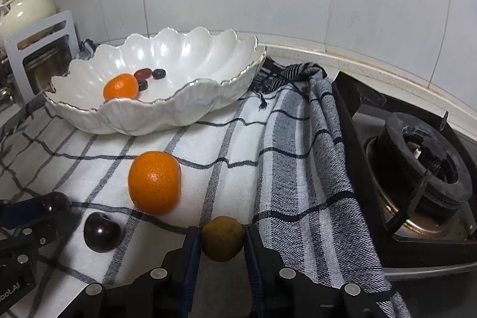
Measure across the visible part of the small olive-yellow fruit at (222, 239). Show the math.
Real span ≈ 2.7 cm
Endpoints: (221, 215), (223, 262)
Apparent span = sqrt((223 - 221)^2 + (262 - 215)^2) = 47 px
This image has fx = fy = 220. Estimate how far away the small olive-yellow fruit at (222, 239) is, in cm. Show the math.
Distance from the camera = focal length * real span / apparent span = 220 * 2.7 / 47 = 12.6 cm
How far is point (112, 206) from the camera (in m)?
0.162
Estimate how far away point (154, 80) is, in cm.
30.5
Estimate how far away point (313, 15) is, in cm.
27.7
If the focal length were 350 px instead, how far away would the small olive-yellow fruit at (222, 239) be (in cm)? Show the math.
Distance from the camera = focal length * real span / apparent span = 350 * 2.7 / 47 = 20.1 cm
